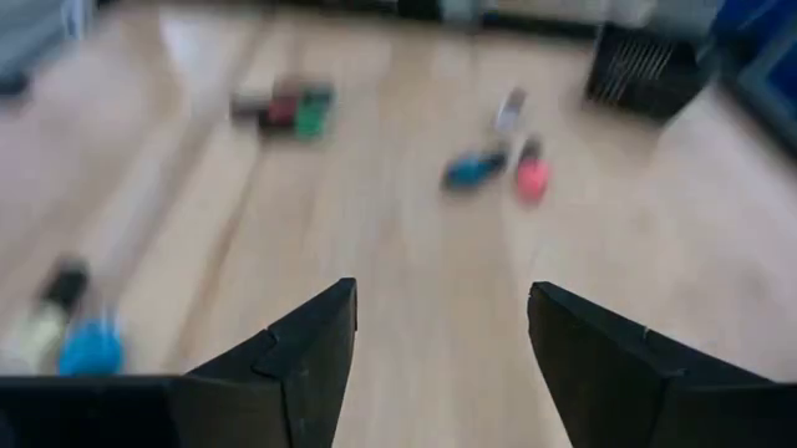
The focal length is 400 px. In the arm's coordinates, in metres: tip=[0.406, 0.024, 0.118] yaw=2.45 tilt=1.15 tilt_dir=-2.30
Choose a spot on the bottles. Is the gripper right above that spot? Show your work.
Bottles: pixel (533, 174)
Where the gripper would land: (400, 440)
Error right in the picture ≈ 0.102 m
Error up in the picture ≈ 0.189 m
Picture right, in the arm's axes = (cos(yaw), sin(yaw)) = (cos(2.45), sin(2.45)) = (-0.770, 0.638)
Picture up, in the arm's axes = (-sin(yaw), cos(yaw)) = (-0.638, -0.770)
Move = error right · picture right + error up · picture up = 0.102 · (-0.770, 0.638) + 0.189 · (-0.638, -0.770) = (-0.199, -0.080) m
New position = tip + move = (0.406, 0.024) + (-0.199, -0.080) = (0.207, -0.056) m
Length of the move = √((-0.199)² + (-0.080)²) = 0.214 m
Lined up (within 0.02 m)? 0.214 ≥ 0.02, so no
